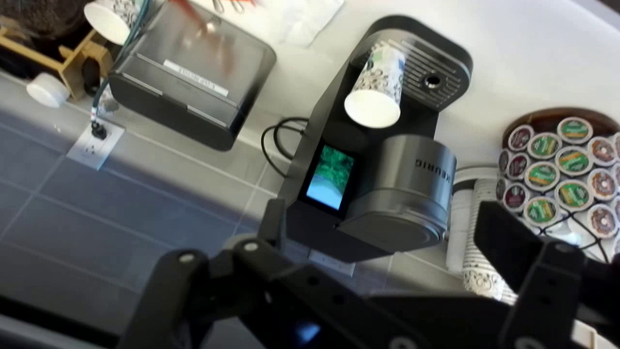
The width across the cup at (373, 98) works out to 7.3 cm.
